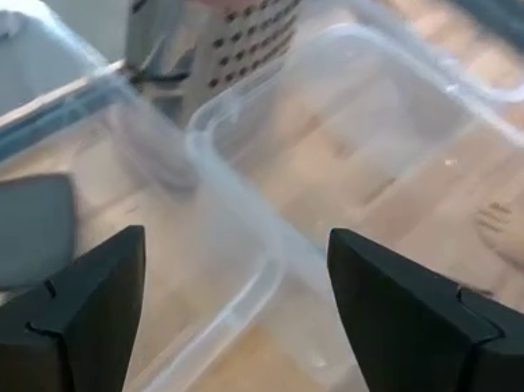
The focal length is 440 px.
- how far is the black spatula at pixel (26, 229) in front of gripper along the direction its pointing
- 21.2 cm
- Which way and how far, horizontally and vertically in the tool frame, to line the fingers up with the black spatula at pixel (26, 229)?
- 14.6 cm to the left, 9.9 cm down
